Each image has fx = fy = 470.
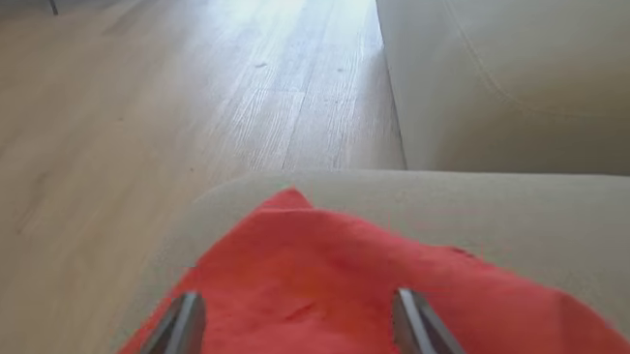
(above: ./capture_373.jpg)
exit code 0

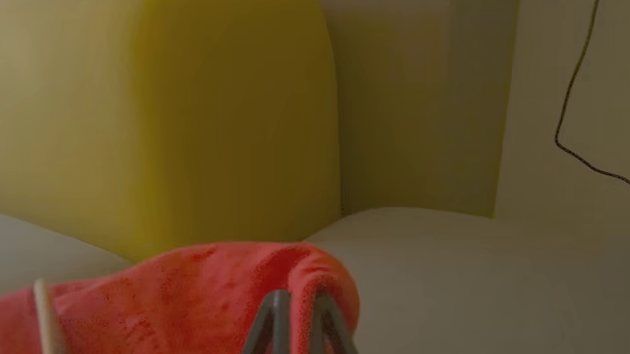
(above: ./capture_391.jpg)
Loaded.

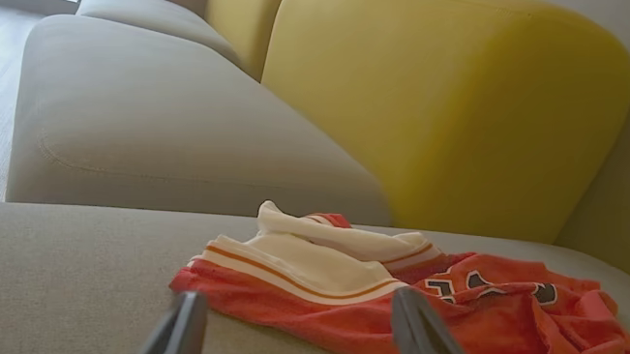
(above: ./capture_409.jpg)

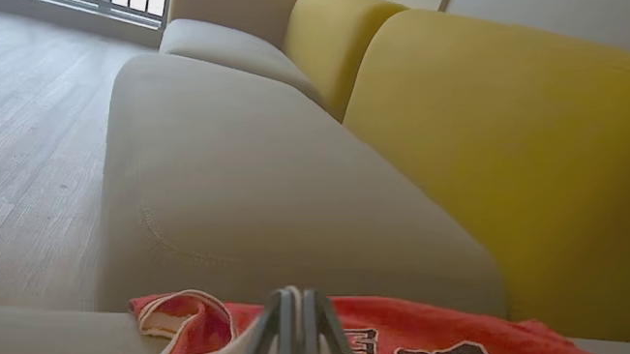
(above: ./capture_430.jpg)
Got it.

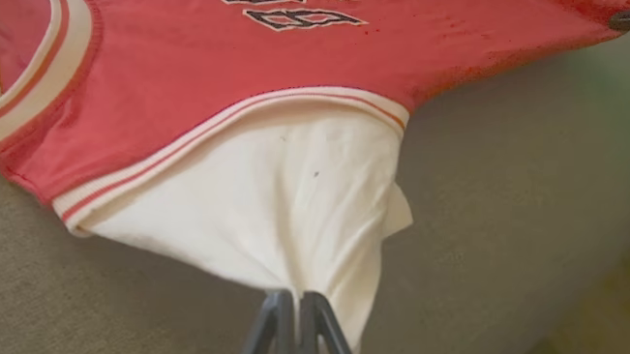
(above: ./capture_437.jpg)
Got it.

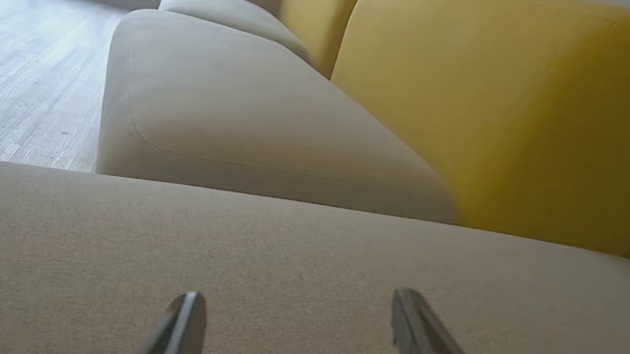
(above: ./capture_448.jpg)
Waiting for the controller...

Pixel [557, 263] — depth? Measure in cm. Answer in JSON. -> {"answer_cm": 54}
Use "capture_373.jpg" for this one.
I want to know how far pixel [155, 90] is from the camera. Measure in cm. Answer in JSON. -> {"answer_cm": 131}
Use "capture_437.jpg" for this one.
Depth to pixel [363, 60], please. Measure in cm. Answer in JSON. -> {"answer_cm": 27}
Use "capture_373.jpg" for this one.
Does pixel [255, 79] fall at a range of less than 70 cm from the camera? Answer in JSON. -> {"answer": false}
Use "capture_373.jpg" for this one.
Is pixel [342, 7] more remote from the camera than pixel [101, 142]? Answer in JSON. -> {"answer": true}
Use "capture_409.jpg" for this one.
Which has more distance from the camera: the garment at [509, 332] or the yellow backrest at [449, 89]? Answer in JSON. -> {"answer": "yellow backrest"}
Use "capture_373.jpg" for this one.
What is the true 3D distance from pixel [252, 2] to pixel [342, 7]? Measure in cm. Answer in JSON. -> {"answer_cm": 33}
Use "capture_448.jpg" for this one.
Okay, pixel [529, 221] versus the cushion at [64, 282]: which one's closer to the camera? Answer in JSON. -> {"answer": "cushion at [64, 282]"}
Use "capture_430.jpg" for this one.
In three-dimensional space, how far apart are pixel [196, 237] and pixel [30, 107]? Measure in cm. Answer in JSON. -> {"answer_cm": 154}
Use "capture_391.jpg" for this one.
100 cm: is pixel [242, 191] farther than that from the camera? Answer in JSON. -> {"answer": false}
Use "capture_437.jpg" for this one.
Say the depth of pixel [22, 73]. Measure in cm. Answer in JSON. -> {"answer_cm": 22}
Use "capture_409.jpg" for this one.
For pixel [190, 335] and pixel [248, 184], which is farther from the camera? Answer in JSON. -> {"answer": "pixel [248, 184]"}
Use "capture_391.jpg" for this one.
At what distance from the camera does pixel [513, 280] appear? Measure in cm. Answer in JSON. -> {"answer_cm": 44}
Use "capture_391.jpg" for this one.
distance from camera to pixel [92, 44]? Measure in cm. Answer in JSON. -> {"answer_cm": 60}
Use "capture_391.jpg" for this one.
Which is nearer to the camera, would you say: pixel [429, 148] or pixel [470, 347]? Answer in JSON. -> {"answer": "pixel [470, 347]"}
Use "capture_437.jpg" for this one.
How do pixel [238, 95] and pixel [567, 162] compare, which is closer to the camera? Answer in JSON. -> {"answer": "pixel [238, 95]"}
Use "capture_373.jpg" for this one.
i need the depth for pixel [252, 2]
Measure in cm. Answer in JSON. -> {"answer_cm": 186}
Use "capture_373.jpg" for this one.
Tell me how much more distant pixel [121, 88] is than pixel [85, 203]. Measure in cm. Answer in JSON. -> {"answer_cm": 38}
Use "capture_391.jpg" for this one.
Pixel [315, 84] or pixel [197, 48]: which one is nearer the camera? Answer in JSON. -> {"answer": "pixel [197, 48]"}
